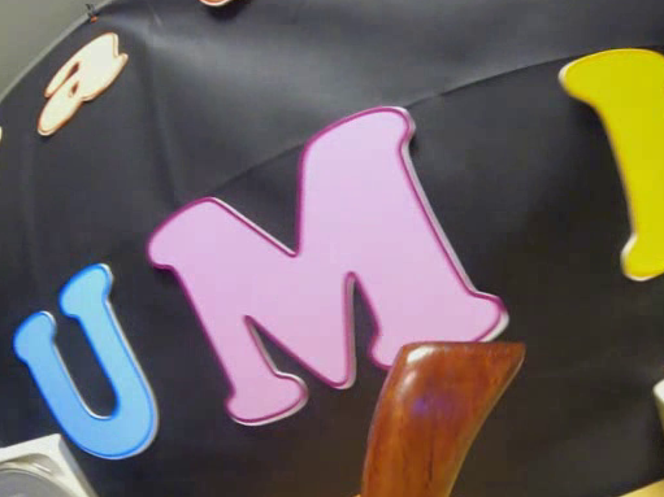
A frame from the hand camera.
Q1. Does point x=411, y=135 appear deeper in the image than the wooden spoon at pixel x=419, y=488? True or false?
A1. true

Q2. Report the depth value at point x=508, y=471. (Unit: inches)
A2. about 16 in

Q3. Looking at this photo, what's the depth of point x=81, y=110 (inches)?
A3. about 24 in

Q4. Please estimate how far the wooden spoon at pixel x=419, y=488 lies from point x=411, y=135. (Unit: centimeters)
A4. about 41 cm

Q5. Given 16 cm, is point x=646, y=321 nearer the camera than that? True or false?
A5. false

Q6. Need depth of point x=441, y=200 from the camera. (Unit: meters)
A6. about 0.42 m

